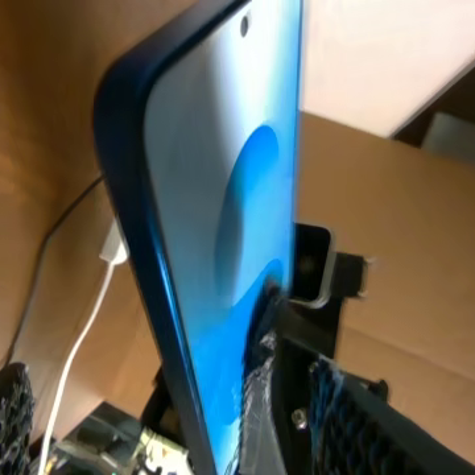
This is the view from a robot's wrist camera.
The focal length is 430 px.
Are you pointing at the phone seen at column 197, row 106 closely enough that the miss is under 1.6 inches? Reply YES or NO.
NO
